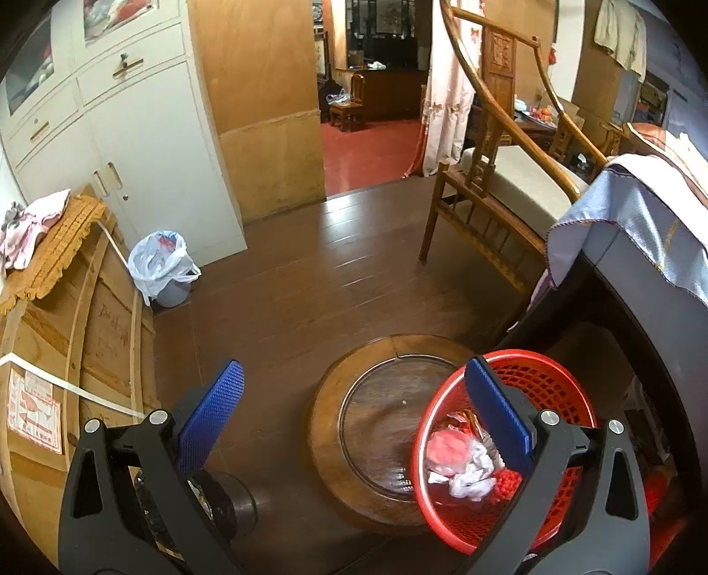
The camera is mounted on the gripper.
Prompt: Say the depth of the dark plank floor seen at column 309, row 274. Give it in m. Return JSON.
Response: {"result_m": 1.067}

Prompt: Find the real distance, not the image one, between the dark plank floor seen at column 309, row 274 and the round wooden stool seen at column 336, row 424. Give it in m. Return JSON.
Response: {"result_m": 0.772}

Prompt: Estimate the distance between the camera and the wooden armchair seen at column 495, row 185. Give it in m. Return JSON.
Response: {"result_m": 0.650}

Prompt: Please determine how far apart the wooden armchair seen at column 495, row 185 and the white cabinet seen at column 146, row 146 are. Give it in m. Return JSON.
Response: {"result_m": 1.087}

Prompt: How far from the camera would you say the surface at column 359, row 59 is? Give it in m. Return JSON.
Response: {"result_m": 2.544}

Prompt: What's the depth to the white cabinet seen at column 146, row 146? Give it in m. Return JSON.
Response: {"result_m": 0.607}

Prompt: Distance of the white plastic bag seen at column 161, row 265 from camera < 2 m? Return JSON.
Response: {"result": true}

